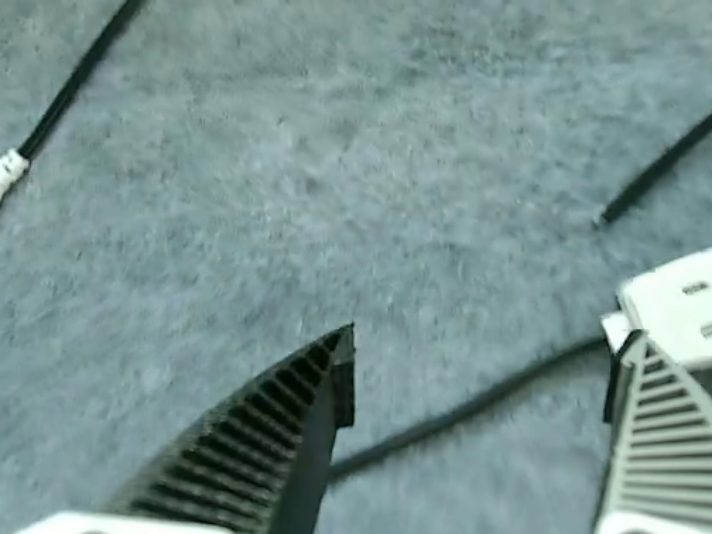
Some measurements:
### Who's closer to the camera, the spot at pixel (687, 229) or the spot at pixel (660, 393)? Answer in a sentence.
Pretty sure it's the spot at pixel (660, 393).

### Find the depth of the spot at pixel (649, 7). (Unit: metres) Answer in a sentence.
It's 0.201 m away.

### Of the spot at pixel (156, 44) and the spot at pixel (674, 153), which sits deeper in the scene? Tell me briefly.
The spot at pixel (156, 44).

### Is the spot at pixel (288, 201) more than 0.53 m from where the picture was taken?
no

